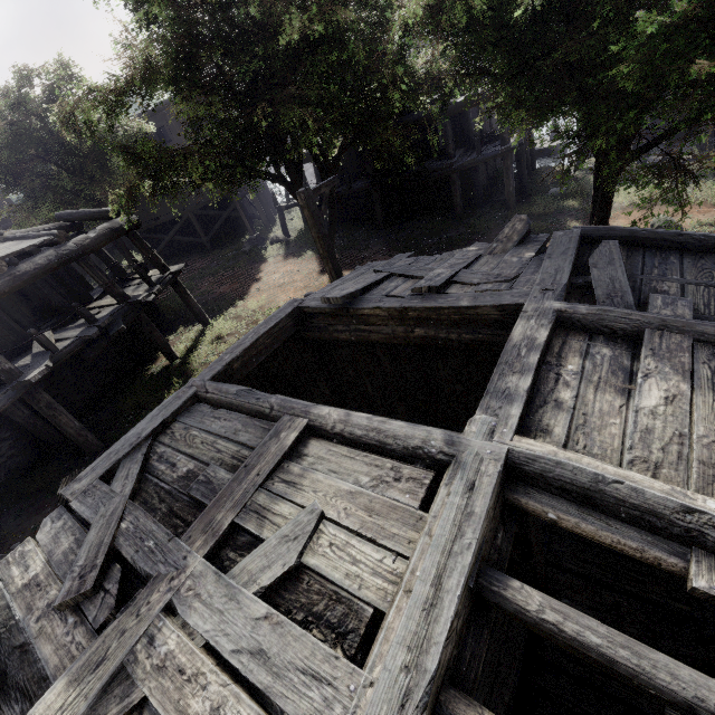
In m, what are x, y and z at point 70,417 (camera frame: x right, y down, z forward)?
(-8.08, 1.69, 10.09)

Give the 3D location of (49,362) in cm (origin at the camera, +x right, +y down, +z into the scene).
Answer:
(-819, 13, 951)

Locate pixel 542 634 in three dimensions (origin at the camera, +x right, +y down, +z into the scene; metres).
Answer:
(1.23, 1.84, 2.37)

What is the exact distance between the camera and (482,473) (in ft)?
9.68

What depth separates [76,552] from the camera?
3.79m

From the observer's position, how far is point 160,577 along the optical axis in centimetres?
316

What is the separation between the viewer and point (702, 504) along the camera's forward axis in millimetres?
2510

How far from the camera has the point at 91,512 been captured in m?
4.14

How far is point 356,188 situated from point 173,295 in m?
12.1

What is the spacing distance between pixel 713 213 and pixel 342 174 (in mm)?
17544

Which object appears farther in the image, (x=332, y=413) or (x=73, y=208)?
(x=73, y=208)

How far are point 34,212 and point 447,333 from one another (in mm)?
24148

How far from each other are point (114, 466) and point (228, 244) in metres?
25.1

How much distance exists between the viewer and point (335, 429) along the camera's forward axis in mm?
3953

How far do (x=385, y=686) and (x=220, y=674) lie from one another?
3.86ft

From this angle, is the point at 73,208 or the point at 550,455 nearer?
the point at 550,455

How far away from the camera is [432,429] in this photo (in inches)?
137

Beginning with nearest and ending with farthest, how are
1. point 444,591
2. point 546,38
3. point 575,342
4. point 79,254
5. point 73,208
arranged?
point 444,591
point 575,342
point 546,38
point 79,254
point 73,208

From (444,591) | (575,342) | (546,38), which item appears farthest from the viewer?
(546,38)

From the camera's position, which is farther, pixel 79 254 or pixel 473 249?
pixel 79 254

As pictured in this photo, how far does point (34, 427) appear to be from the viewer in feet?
35.7

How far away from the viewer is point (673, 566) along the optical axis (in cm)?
249

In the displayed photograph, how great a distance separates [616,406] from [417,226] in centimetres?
1741
